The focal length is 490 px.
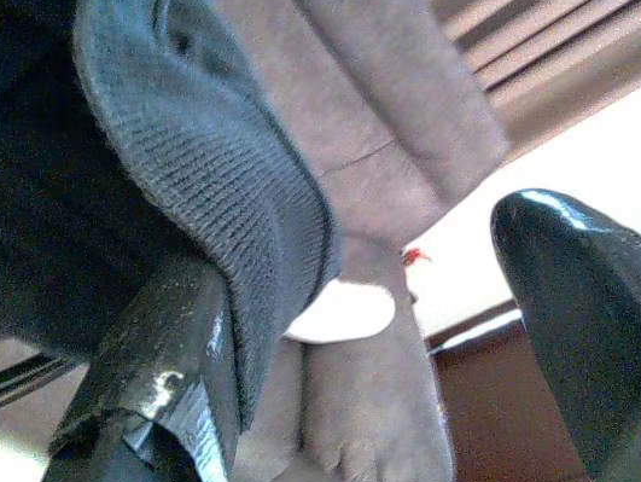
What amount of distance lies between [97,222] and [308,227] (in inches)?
1.96

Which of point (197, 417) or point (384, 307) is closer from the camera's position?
point (197, 417)

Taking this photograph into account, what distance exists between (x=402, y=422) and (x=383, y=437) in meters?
0.048

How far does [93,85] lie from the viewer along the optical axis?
6.9cm

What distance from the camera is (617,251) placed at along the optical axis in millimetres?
72

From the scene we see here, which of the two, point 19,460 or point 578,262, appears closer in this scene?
point 578,262

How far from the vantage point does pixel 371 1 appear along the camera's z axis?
92.2cm

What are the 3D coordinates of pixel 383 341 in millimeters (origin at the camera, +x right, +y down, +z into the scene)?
(109, 174, 873)

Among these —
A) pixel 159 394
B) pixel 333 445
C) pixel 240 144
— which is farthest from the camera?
pixel 333 445

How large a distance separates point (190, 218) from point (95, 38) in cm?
3.0

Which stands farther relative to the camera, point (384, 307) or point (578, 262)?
point (384, 307)

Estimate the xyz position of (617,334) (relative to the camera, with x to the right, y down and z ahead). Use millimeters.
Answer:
(39, 12, 67)

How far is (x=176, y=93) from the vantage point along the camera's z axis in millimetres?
89

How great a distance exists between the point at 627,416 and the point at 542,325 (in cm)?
2.1

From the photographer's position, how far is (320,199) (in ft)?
0.442

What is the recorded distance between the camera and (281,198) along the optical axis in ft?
0.358

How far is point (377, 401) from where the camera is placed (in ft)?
2.672

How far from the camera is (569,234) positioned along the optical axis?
78 millimetres

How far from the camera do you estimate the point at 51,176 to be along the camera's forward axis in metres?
0.112

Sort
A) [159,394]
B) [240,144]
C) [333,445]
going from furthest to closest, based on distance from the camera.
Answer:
1. [333,445]
2. [240,144]
3. [159,394]

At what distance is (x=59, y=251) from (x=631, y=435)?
0.112 meters

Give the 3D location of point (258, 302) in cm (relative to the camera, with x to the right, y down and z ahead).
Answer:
(-1.0, 1.0, 8.4)

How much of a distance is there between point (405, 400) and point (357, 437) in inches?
4.52
